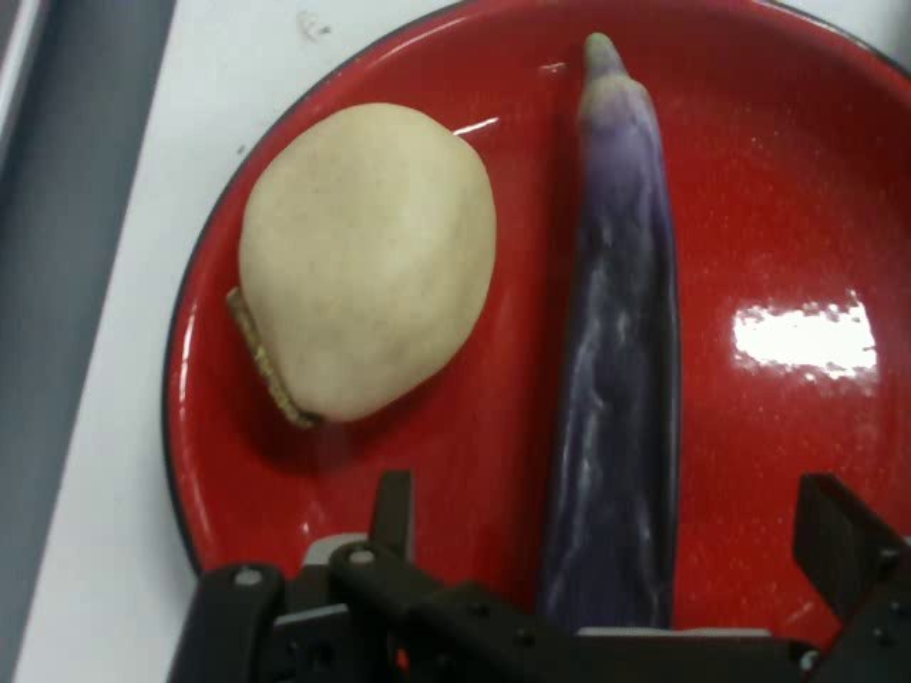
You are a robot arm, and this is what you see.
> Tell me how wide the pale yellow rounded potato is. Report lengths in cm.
8.0
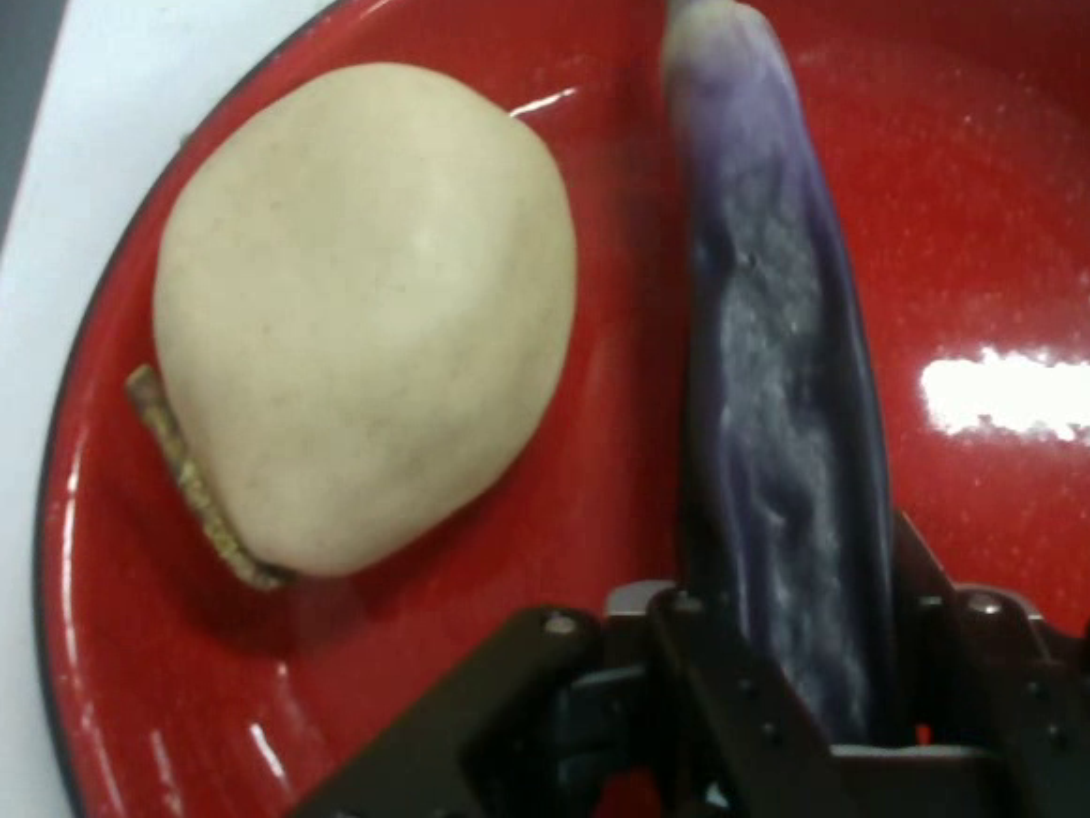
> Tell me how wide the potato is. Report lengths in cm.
8.3
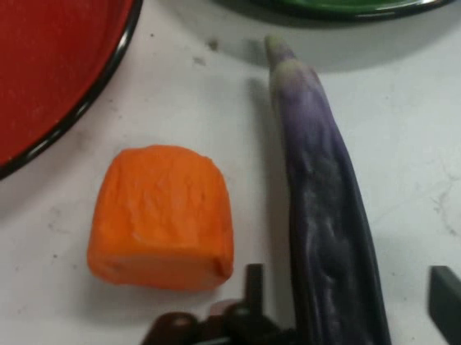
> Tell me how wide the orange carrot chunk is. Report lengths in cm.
5.5
